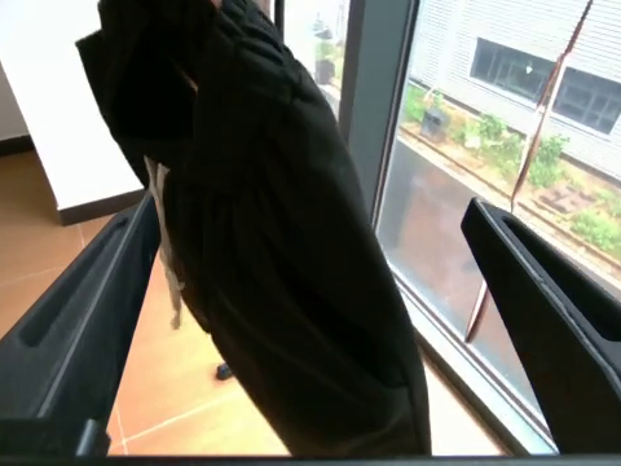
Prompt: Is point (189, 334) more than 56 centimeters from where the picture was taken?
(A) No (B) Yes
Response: (B)

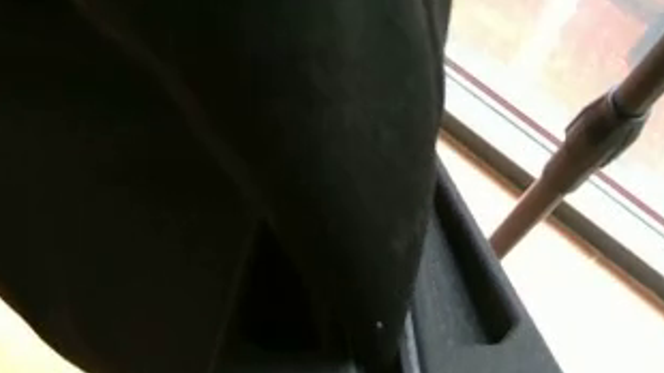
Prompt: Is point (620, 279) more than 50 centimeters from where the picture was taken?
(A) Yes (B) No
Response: (A)

